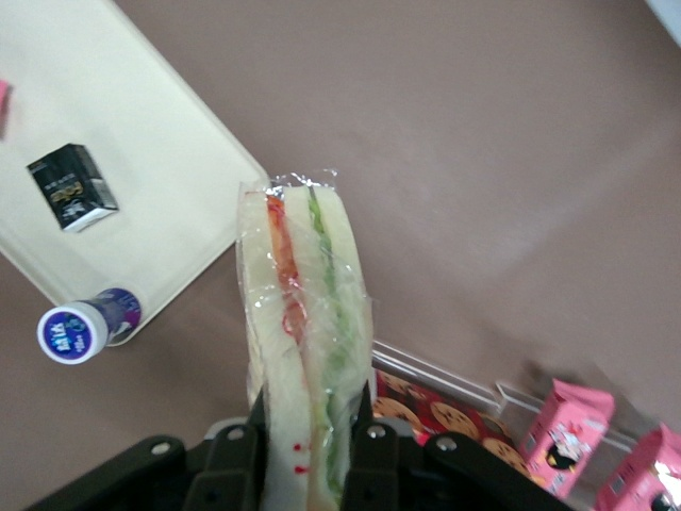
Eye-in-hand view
* **depth of the surface at (462, 93):** 40.3 centimeters
* **nearest to cam (the surface at (5, 334)|the cookie packet near (446, 422)):** The cookie packet near (446, 422)
* **the surface at (591, 171) distance to camera:** 41.0 centimeters
* **the surface at (577, 429) camera depth:** 38.0 centimeters
